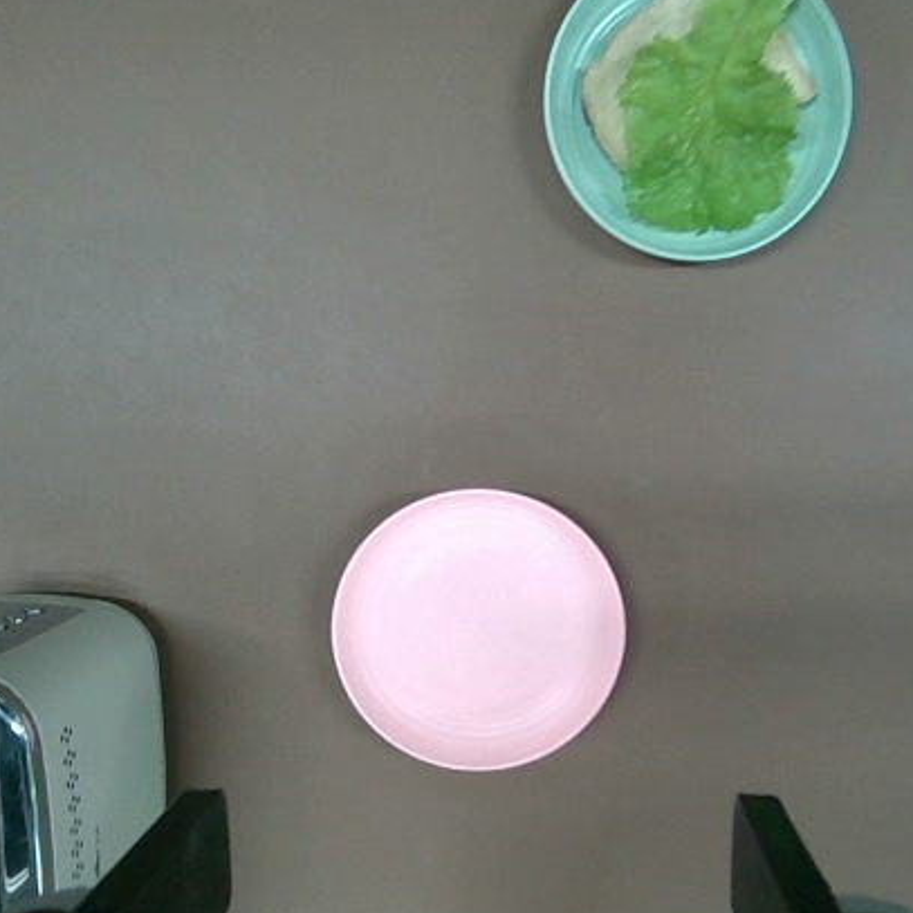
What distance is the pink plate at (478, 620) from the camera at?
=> 24.2 inches
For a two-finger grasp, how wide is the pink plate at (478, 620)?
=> 8.0 inches
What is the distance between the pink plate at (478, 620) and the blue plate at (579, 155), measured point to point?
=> 12.6 inches
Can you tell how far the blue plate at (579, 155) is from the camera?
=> 22.4 inches
